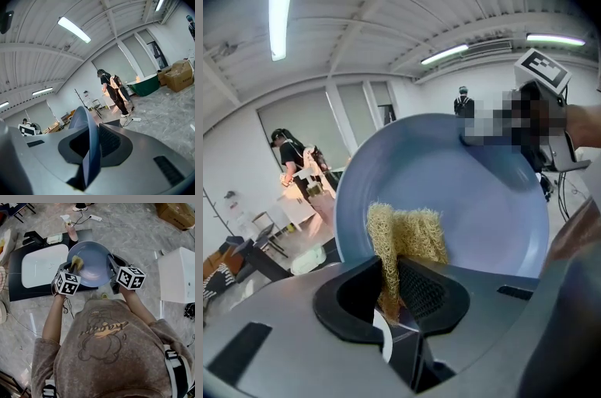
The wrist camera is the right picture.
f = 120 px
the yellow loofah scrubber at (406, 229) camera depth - 3.7 in
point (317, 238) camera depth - 58.6 in
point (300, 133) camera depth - 68.1 in
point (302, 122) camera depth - 66.3 in
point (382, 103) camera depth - 111.5 in
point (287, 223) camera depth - 70.5 in
